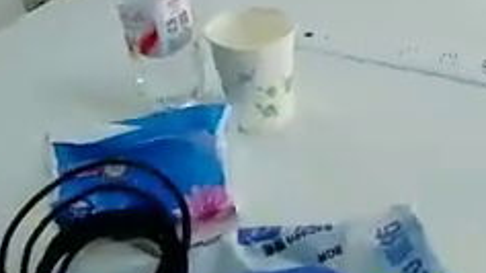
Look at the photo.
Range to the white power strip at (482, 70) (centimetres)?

Approximately 37.9 cm

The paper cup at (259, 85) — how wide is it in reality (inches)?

Approximately 2.2 in

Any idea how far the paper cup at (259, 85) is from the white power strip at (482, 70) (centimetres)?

Approximately 24.7 cm

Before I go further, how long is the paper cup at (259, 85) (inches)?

Approximately 4.0 in

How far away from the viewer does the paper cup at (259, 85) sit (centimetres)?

Approximately 33.1 cm

